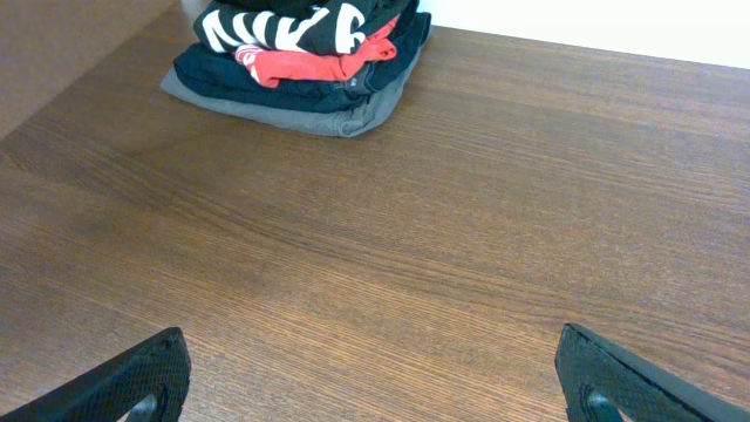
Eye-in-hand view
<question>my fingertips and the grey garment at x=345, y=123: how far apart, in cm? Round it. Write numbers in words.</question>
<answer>Thirty-four centimetres</answer>
